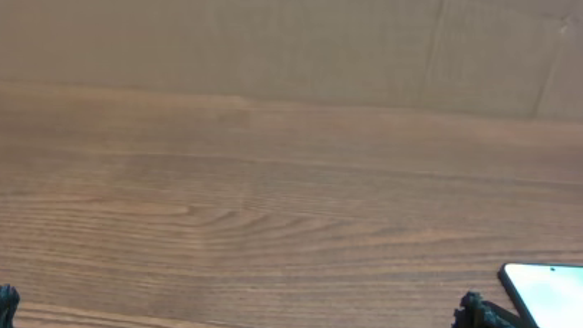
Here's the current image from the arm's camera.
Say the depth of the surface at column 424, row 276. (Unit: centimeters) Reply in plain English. The distance between the lens and the surface at column 424, row 276 is 35.8 centimeters.
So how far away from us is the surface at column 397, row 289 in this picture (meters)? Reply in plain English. From the lens, the surface at column 397, row 289 is about 0.344 meters away.
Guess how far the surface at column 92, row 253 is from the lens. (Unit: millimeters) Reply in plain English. In camera coordinates, the surface at column 92, row 253 has a depth of 343 millimeters.
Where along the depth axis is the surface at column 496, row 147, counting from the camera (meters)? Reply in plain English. The estimated depth of the surface at column 496, row 147 from the camera is 0.547 meters.
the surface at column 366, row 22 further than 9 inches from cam Yep.
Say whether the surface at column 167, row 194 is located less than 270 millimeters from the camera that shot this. Nope.
